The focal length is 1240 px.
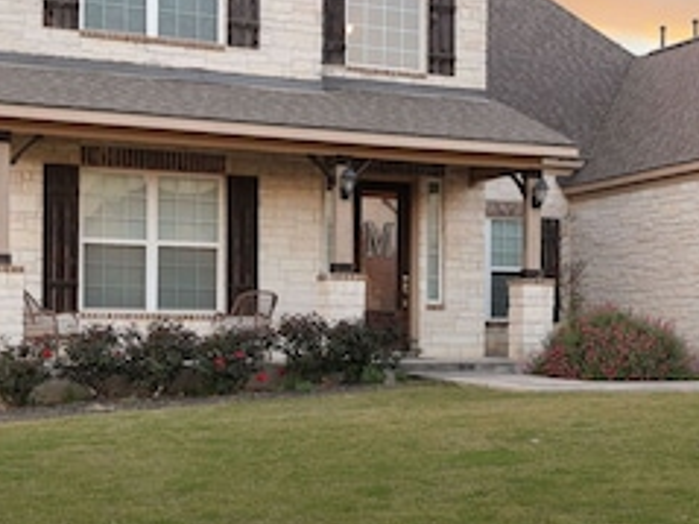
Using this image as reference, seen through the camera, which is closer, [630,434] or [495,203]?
[630,434]

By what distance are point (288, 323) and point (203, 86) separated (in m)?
3.79

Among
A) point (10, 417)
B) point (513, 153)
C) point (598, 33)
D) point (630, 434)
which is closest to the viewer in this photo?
point (630, 434)

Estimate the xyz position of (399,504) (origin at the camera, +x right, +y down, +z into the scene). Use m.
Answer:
(0.35, 1.66, 8.47)

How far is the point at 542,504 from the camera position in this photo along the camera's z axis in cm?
832

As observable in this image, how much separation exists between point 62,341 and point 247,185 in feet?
12.1

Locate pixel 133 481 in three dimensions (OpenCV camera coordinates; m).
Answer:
(-1.60, 1.66, 9.64)

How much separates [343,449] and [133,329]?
21.3 feet

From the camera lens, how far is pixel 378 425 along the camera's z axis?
1181cm

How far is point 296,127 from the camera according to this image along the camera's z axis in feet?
55.2

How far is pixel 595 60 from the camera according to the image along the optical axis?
27.0 meters

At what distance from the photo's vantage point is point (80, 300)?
17.5m

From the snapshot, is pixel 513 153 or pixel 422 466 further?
pixel 513 153

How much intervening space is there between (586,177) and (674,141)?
247 cm

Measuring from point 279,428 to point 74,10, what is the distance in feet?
27.9

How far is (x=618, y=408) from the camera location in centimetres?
1277

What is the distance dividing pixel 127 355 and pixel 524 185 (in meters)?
6.60

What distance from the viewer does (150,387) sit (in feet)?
52.6

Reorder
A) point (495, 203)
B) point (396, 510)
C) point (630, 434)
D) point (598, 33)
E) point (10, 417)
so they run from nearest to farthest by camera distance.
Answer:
1. point (396, 510)
2. point (630, 434)
3. point (10, 417)
4. point (495, 203)
5. point (598, 33)

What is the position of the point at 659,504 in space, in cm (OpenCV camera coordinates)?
(211, 166, 822)

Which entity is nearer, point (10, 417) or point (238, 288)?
point (10, 417)

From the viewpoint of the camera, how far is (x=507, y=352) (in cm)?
2123

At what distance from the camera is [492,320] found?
2168 centimetres
